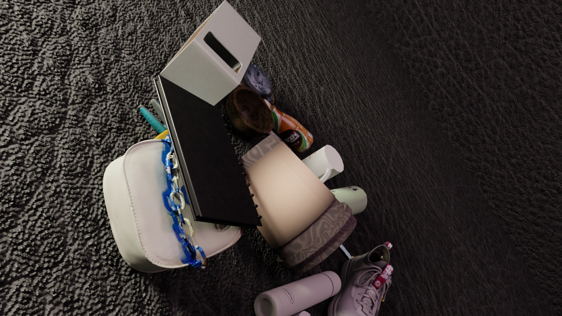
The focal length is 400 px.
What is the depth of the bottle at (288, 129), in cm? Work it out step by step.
Opposite edges: (264, 99), (312, 143)
Physical size across the view ≈ 16.1 cm
Size in the image = sqrt((312 - 264)^2 + (143 - 99)^2) = 65 px
Distance = focal length * physical size / size in the image = 400 * 16.1 / 65 = 99.1 cm
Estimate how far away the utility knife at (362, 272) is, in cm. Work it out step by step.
Opposite edges: (379, 245), (378, 311)
Physical size across the view ≈ 16.1 cm
Size in the image = sqrt((379 - 378)^2 + (311 - 245)^2) = 66 px
Distance = focal length * physical size / size in the image = 400 * 16.1 / 66 = 97.6 cm
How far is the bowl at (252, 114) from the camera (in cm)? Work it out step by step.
Opposite edges: (236, 86), (267, 133)
Physical size across the view ≈ 12.4 cm
Size in the image = sqrt((267 - 236)^2 + (133 - 86)^2) = 56 px
Distance = focal length * physical size / size in the image = 400 * 12.4 / 56 = 88.6 cm
